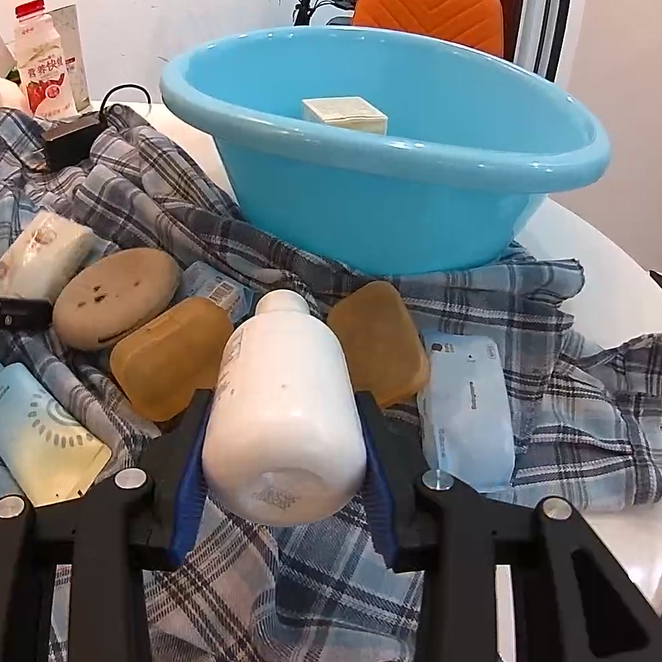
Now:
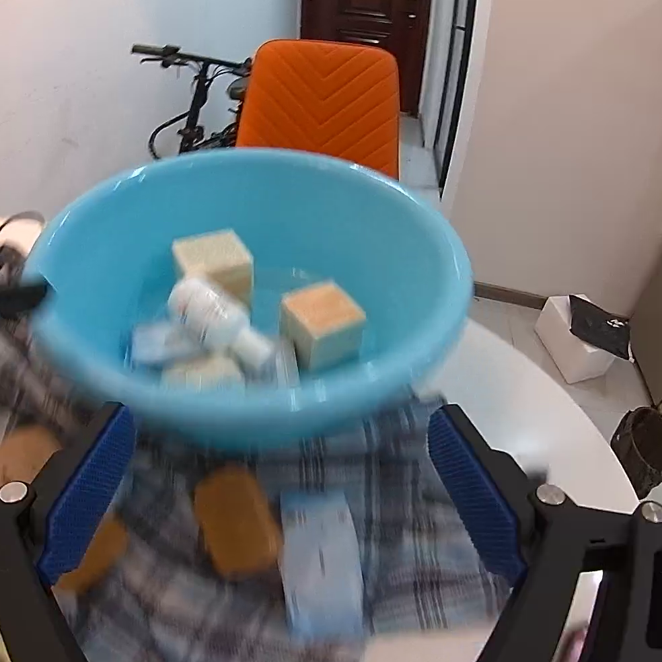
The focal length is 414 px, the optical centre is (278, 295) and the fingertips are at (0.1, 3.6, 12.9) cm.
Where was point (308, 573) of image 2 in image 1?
[457, 404]
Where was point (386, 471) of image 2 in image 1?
[528, 319]
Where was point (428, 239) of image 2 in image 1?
[564, 113]
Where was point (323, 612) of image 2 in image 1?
[473, 452]
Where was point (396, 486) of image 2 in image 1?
[539, 333]
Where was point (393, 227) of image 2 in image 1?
[526, 104]
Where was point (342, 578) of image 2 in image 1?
[493, 414]
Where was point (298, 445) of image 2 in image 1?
[443, 276]
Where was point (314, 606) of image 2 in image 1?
[464, 444]
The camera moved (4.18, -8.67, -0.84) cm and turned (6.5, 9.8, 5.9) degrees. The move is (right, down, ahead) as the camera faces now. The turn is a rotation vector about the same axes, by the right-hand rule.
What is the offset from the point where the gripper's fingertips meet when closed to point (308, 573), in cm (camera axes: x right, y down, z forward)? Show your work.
Same point in image 1: (457, 404)
Lens distortion: too large to triangulate
Depth by eye: about 18.6 cm
Right of the camera: about 1.6 cm
Down from the camera: about 15.0 cm
From the fingertips = (right, down, depth) - fingertips = (1.6, 15.0, 18.6) - (0.1, 3.6, 12.9) = (1.5, 11.4, 5.7) cm
Between the fingers? no
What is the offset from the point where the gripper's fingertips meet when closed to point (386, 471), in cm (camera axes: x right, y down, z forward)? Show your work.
Same point in image 1: (528, 319)
Lens distortion: too large to triangulate
Depth by eye: about 23.8 cm
Right of the camera: about 6.8 cm
Down from the camera: about 11.2 cm
From the fingertips = (right, down, depth) - fingertips = (6.8, 11.2, 23.8) - (0.1, 3.6, 12.9) = (6.7, 7.6, 10.9) cm
Between the fingers? no
